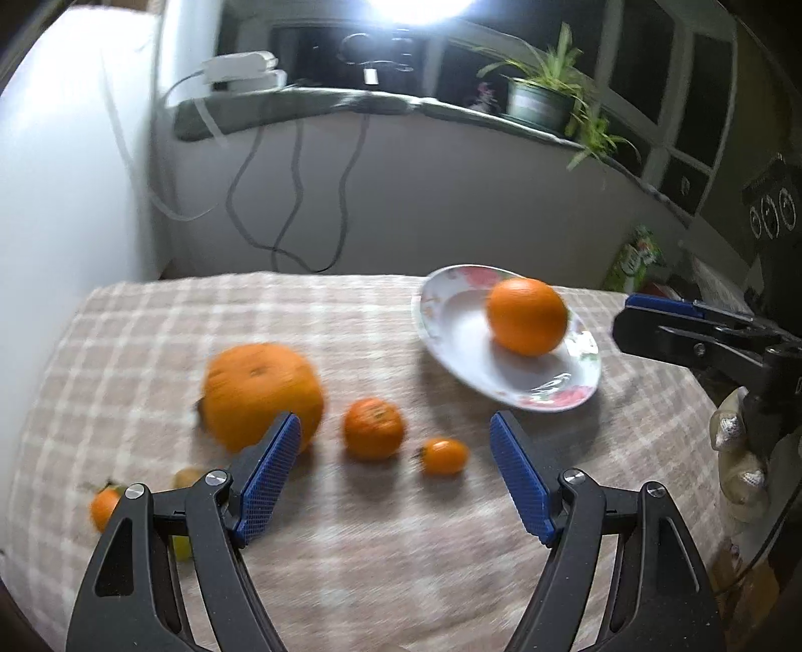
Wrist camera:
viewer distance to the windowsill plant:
45.6 cm.
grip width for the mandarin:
3.8 cm.
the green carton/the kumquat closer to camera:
The kumquat.
